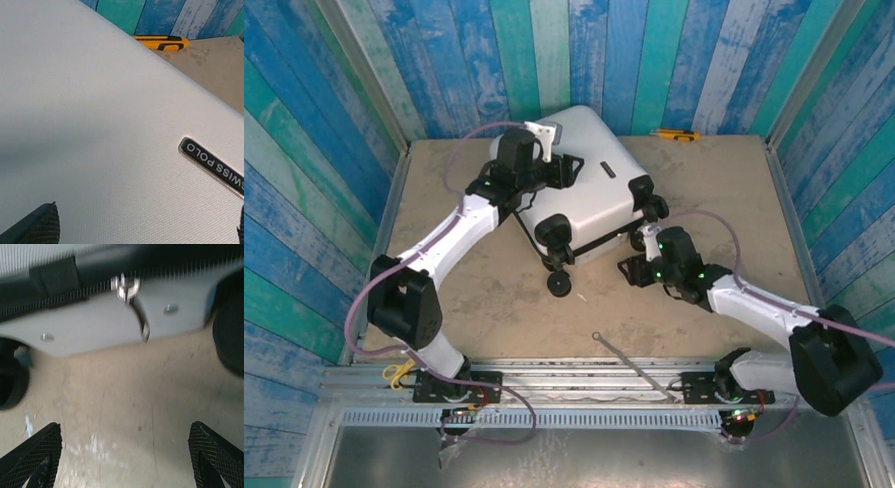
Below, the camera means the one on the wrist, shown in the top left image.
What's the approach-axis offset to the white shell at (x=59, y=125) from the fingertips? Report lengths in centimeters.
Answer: 7.2 centimeters
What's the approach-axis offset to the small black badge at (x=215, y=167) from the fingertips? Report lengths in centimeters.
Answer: 7.9 centimeters
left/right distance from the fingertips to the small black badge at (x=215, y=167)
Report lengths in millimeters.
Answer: Right by 43 millimeters
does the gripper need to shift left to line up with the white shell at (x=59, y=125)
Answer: Yes
